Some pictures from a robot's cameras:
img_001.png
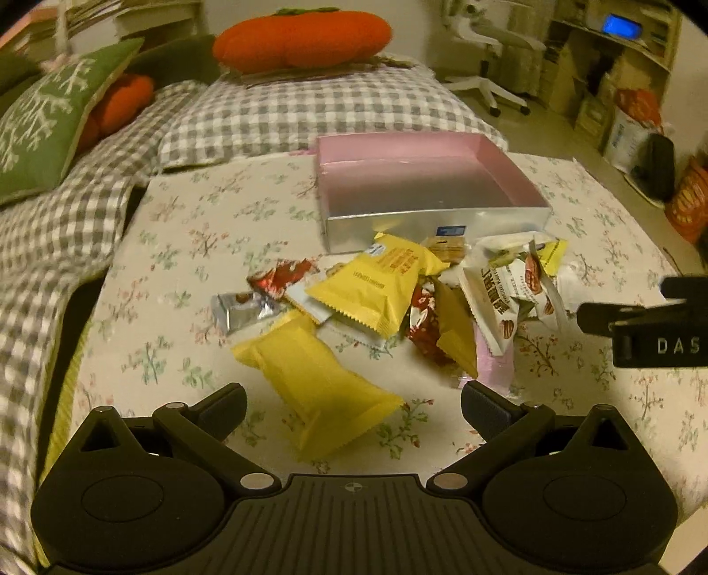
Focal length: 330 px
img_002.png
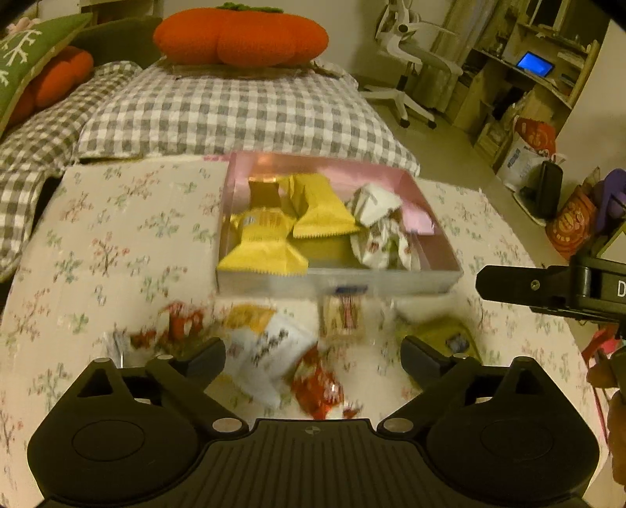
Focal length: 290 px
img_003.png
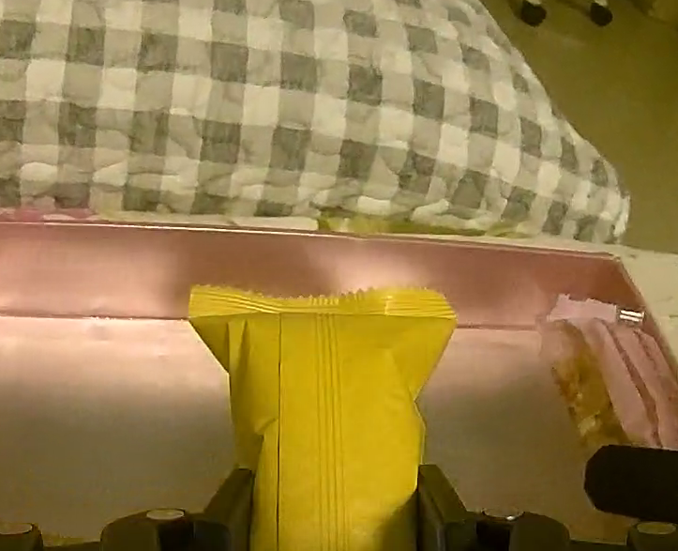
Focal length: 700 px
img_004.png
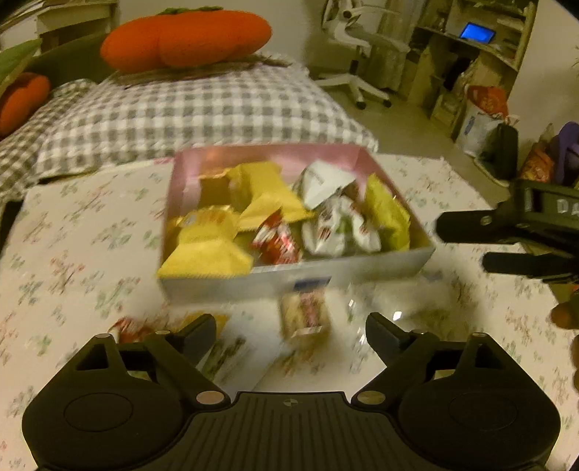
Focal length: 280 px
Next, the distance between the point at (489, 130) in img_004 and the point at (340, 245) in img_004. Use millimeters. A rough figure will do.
Approximately 1587 mm.

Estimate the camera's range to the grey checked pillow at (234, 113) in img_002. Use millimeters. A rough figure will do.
Approximately 384 mm.

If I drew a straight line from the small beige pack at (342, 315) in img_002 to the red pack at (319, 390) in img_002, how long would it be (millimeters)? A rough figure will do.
Approximately 74 mm.

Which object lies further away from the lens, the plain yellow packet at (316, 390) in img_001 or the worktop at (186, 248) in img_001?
The worktop.

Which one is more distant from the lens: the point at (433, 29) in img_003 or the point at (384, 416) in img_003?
The point at (433, 29) in img_003.

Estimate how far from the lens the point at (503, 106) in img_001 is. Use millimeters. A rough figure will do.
Approximately 1584 mm.

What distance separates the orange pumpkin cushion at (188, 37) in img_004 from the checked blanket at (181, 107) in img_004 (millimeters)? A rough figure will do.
Approximately 143 mm.

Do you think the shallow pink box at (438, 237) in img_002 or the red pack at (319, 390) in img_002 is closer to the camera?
The red pack.

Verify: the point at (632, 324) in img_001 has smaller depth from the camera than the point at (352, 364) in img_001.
Yes.

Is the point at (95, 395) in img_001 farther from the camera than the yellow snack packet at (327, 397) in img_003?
Yes.

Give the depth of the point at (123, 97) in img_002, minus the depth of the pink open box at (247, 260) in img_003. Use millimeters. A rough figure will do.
107 mm.

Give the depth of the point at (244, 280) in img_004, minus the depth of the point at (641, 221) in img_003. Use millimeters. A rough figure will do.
-865 mm.

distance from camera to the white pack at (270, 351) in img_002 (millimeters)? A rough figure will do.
Approximately 228 mm.

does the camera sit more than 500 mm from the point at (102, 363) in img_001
No.

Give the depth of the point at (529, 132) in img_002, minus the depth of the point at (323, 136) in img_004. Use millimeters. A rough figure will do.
745 mm.

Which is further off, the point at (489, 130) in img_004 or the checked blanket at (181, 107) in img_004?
The point at (489, 130) in img_004.

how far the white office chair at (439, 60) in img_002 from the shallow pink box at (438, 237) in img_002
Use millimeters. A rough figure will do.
Approximately 1553 mm.

